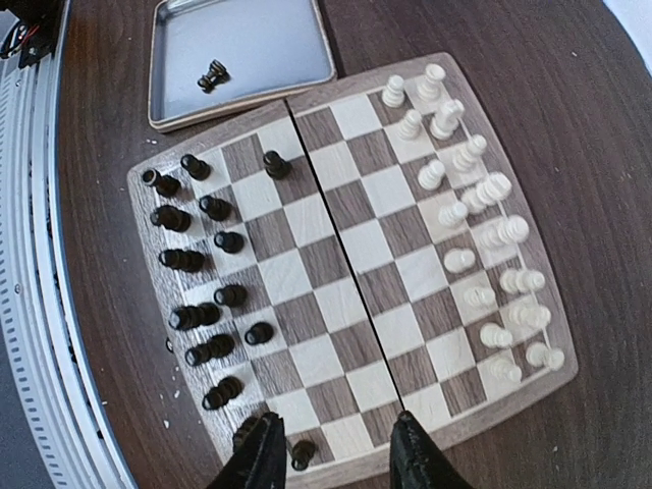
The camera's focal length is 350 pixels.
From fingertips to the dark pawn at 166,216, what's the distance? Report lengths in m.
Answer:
0.173
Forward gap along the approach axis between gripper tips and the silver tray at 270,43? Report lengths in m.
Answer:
0.269
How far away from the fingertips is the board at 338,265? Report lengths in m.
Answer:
0.144
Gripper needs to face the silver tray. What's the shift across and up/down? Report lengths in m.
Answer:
0.059 to the left, 0.143 up
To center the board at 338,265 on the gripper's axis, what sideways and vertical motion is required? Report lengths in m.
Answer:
0.003 to the right, 0.020 down
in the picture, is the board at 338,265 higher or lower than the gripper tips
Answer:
higher
